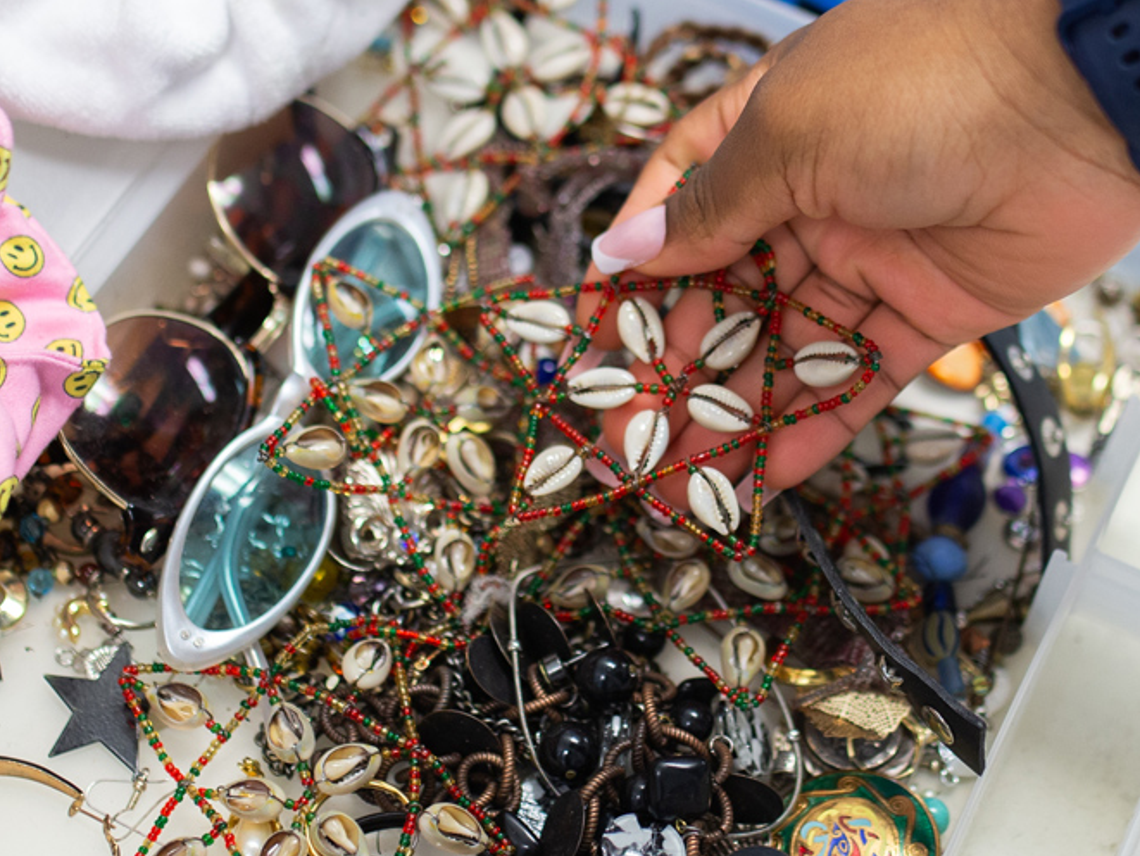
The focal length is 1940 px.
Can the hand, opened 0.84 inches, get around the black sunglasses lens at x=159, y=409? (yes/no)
No.
